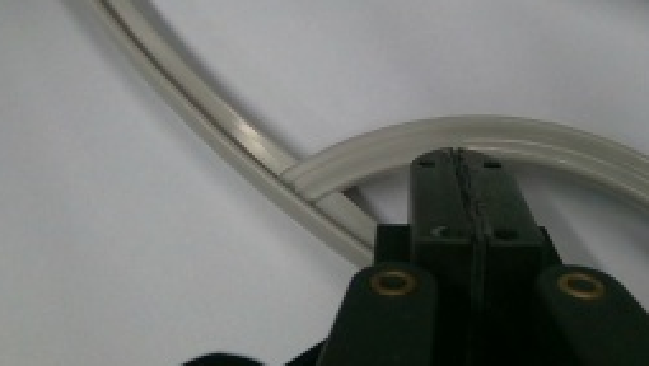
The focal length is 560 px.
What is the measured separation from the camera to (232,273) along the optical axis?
0.128 meters

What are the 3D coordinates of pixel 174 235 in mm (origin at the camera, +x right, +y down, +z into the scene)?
(-34, 12, 134)

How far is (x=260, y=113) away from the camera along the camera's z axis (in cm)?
14.0

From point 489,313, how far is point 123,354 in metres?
0.087

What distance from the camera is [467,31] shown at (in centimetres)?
13.5

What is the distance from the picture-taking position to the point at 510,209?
0.077m

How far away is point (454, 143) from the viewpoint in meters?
0.108

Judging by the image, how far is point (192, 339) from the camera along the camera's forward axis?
12.5 cm

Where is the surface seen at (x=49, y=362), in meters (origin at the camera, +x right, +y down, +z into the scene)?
(-0.058, 0.038, 0.130)

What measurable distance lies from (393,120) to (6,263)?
96 mm

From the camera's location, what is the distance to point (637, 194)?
9.9 cm

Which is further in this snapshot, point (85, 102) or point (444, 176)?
point (85, 102)

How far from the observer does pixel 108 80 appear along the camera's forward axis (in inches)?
5.95

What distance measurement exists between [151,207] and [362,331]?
3.51 inches

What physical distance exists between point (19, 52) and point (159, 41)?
40mm

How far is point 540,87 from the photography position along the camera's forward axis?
12.7 centimetres

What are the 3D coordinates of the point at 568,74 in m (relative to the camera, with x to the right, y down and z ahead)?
(0.059, -0.026, 0.126)

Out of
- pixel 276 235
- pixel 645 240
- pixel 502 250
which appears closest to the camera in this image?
pixel 502 250

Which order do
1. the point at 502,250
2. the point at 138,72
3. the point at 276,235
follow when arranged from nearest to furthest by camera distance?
the point at 502,250 → the point at 276,235 → the point at 138,72

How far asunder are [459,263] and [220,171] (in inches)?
3.10

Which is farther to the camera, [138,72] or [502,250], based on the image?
[138,72]

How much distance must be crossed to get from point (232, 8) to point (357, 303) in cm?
10.9

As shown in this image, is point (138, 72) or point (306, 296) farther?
point (138, 72)
